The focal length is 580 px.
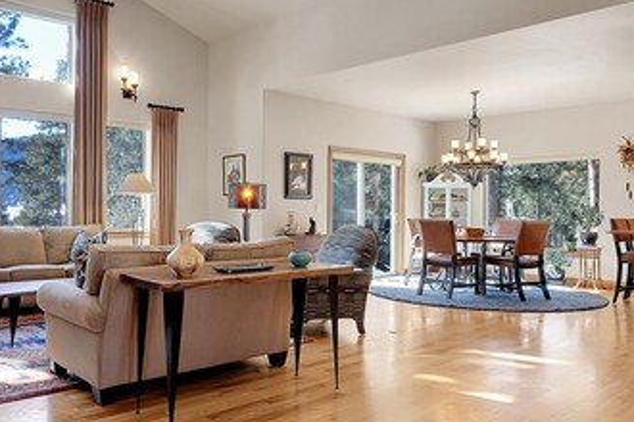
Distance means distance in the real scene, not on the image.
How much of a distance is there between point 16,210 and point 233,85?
351 cm

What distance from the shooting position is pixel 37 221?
6.87 meters

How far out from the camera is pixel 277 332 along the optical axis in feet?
13.1

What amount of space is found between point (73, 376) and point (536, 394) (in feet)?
9.25

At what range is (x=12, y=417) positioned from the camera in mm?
2796

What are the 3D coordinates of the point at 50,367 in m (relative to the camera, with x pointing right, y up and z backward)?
(-1.79, -1.05, -3.65)

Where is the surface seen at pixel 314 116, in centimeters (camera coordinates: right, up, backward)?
(-9, 141, -873)

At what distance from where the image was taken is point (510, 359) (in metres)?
4.52

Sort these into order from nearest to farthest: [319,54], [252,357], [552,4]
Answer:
[252,357] < [552,4] < [319,54]

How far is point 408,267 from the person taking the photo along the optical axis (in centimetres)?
1007

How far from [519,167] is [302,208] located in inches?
162

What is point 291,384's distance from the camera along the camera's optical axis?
143 inches

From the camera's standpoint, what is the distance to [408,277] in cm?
950

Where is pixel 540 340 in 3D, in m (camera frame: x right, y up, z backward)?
(1.83, -1.10, -5.24)

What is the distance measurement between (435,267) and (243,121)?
3.27m

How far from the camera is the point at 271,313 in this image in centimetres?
393

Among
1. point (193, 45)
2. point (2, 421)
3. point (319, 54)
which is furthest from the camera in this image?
point (193, 45)

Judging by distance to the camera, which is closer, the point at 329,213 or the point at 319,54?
the point at 319,54

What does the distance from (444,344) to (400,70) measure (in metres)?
3.54

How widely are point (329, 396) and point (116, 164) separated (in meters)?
5.43

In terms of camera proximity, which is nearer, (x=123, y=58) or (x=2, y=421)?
(x=2, y=421)

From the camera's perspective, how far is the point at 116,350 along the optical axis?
10.1 ft

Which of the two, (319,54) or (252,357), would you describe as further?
(319,54)
